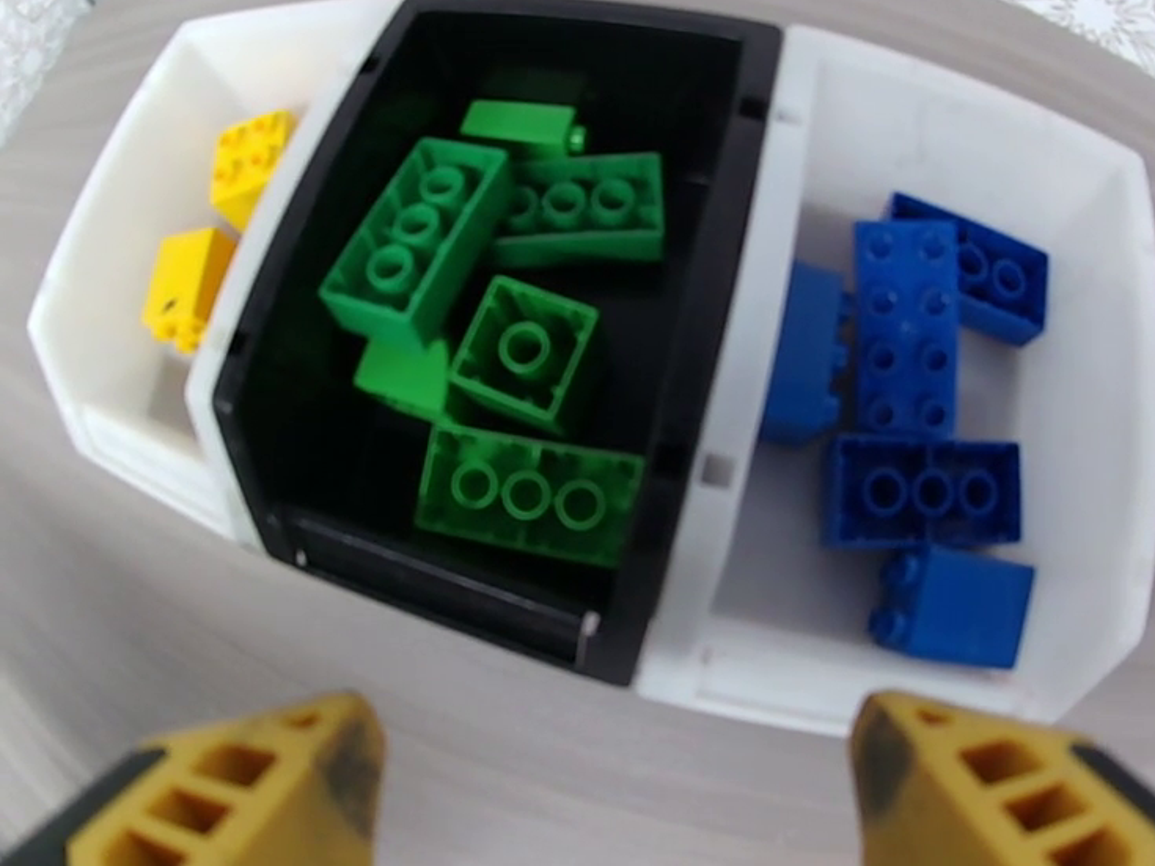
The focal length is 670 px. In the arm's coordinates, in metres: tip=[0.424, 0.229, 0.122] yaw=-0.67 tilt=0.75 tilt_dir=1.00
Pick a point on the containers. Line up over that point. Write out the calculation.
Containers: pixel (707, 335)
Spot straight below the gripper: (662, 678)
Gap right in the picture ≈ 0.013 m
Gap up in the picture ≈ 0.074 m
Picture right, in the arm's axes = (cos(yaw), sin(yaw)) = (cos(-0.67), sin(-0.67)) = (0.784, -0.621)
Picture up, in the arm's axes = (-sin(yaw), cos(yaw)) = (0.621, 0.784)
Move = gap right × picture right + gap up × picture up = 0.013 × (0.784, -0.621) + 0.074 × (0.621, 0.784) = (0.056, 0.050) m
Goal = tip + move = (0.424, 0.229) + (0.056, 0.050) = (0.480, 0.279) m
Length of the move = √(0.056² + 0.050²) = 0.075 m
Lined up before the move (within 0.02 m)? 0.075 ≥ 0.02, so no
